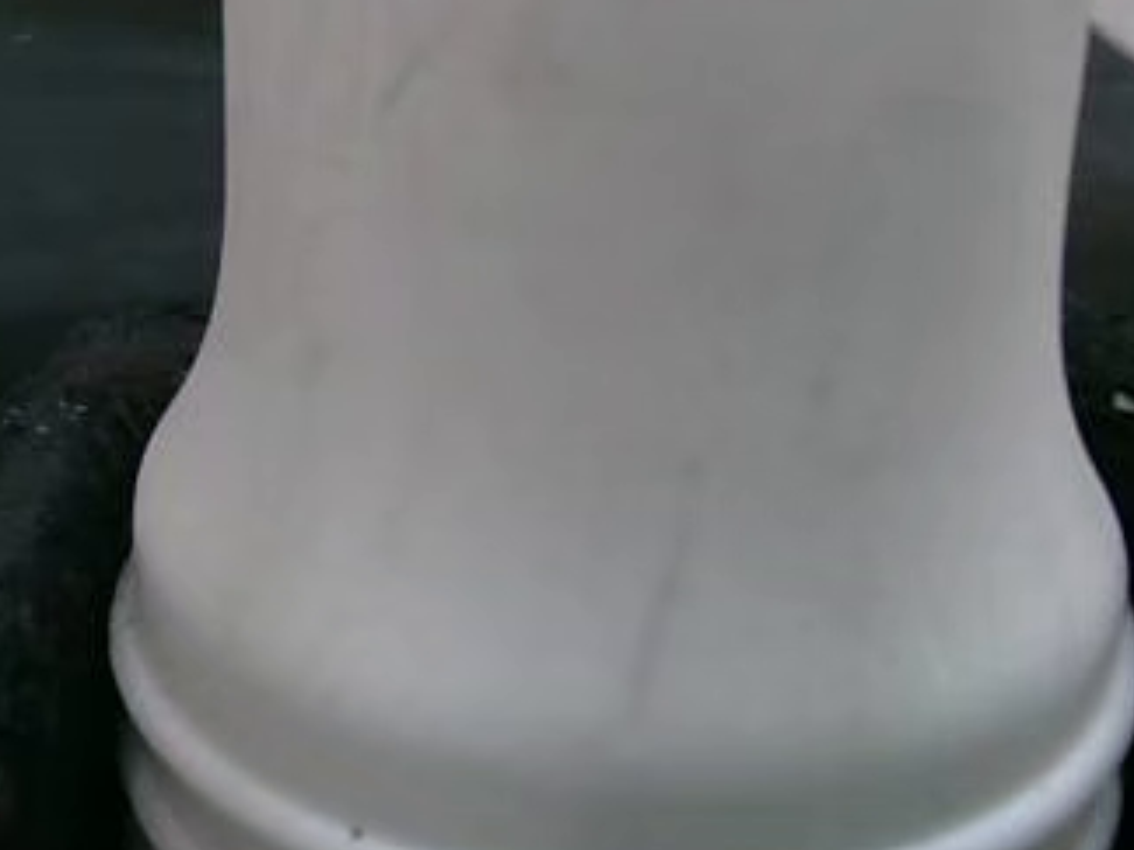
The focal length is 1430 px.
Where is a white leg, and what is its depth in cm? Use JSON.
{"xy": [628, 648], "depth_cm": 5.4}
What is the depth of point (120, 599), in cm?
6.7
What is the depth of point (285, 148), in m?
0.06
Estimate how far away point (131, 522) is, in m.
0.07
